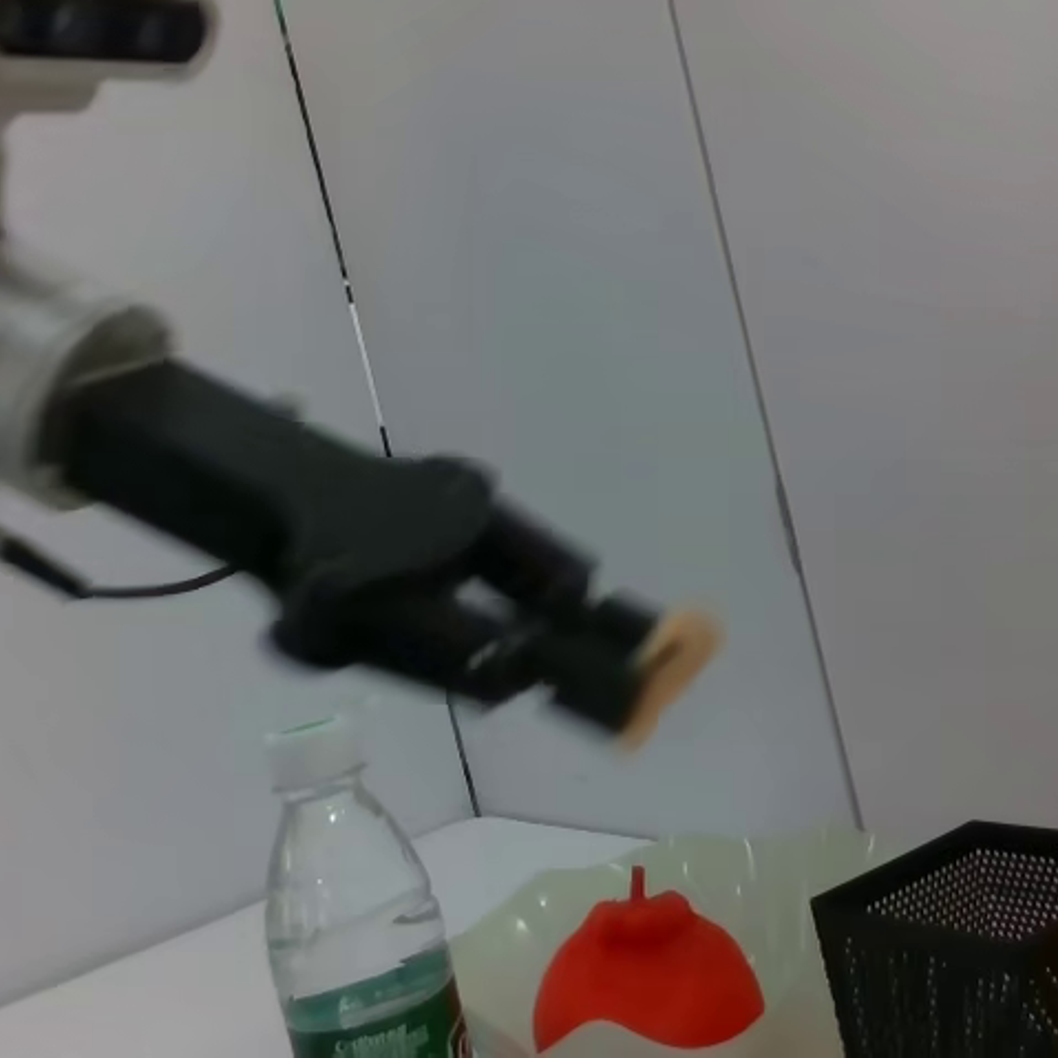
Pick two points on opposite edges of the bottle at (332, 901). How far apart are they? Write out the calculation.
Physical span ≈ 5.6 cm
Opposite edges: (266, 915), (430, 881)
Span in pixels = √((430 - 266)² + (915 - 881)²) = 167 px
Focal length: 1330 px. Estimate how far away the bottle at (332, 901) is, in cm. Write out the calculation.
Distance from the camera = focal length · physical span / span in pixels = 1330 · 5.6 / 167 = 44.6 cm
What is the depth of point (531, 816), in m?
0.975
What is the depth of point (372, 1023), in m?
0.437
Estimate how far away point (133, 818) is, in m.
0.902
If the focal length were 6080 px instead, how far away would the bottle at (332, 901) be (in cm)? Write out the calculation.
Distance from the camera = focal length · physical span / span in pixels = 6080 · 5.6 / 167 = 203.9 cm
